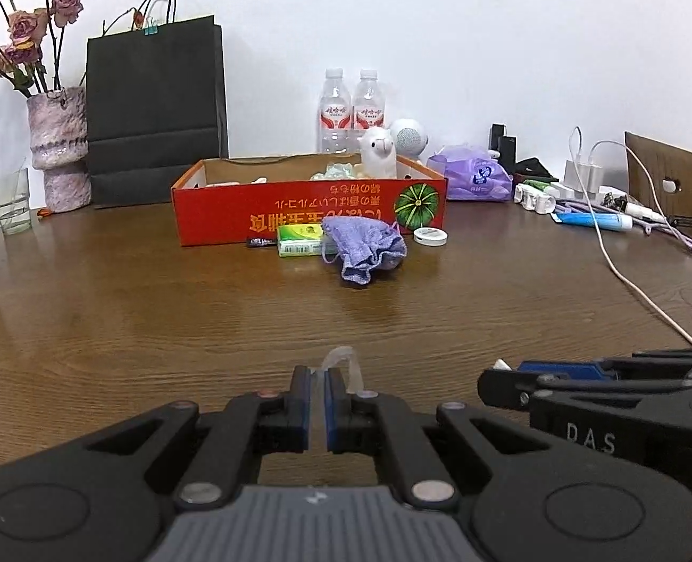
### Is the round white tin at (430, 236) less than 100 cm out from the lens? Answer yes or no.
Yes

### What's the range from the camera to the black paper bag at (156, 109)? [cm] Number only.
56.9

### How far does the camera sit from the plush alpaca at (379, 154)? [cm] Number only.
53.7

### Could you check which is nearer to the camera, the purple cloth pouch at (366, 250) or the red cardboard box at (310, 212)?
purple cloth pouch

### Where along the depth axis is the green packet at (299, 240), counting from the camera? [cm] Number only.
40.6

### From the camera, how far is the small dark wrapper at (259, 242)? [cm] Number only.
43.3

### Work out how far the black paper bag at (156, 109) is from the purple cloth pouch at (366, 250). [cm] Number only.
48.4

